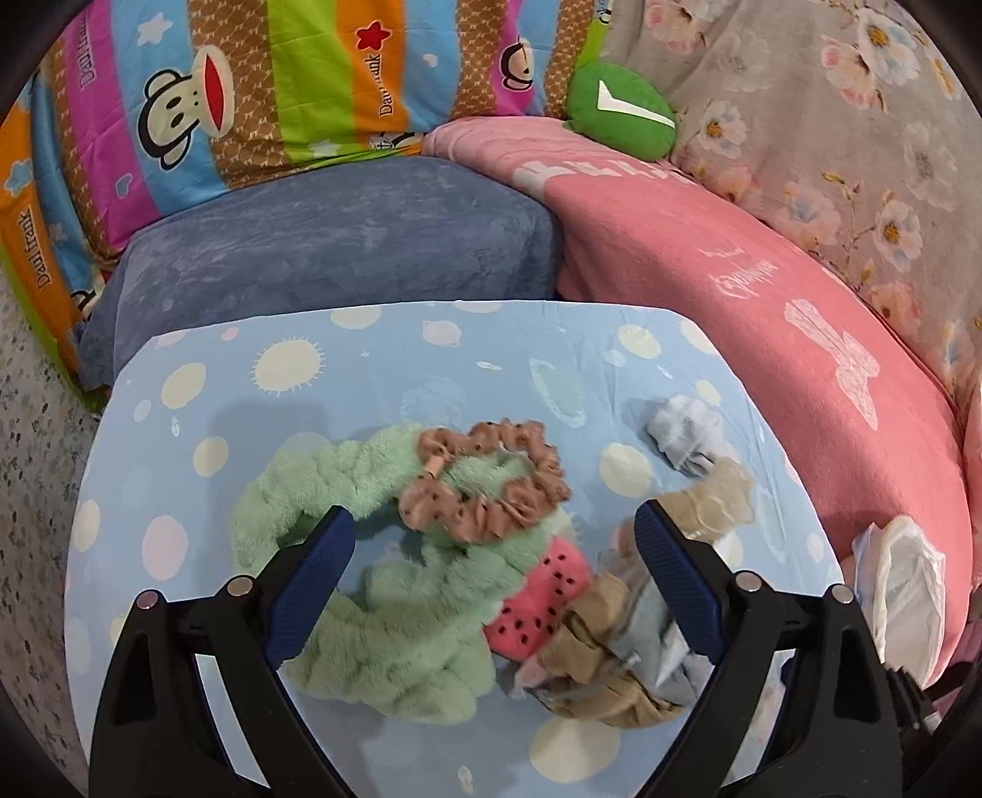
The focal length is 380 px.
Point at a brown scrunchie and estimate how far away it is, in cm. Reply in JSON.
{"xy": [482, 519], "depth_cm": 14.0}
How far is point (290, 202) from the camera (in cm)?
51.3
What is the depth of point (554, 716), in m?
0.152
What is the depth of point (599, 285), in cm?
58.0
